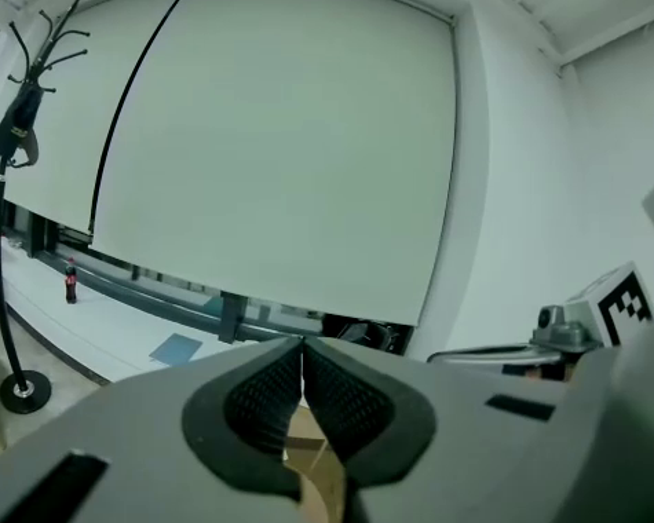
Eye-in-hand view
Comparing the spot at column 410, row 244 with the spot at column 262, row 174, the object at greater depth is the spot at column 410, row 244.
By my estimate, the spot at column 410, row 247 is 93 cm from the camera.
Measured from the camera, the spot at column 475, row 197 is 79 cm away.
The photo places the spot at column 209, row 63 at a depth of 63 cm.
Straight-line distance, the spot at column 410, row 247 to the spot at column 388, row 131: 53 cm.
The spot at column 417, row 180 is at a depth of 88 cm.
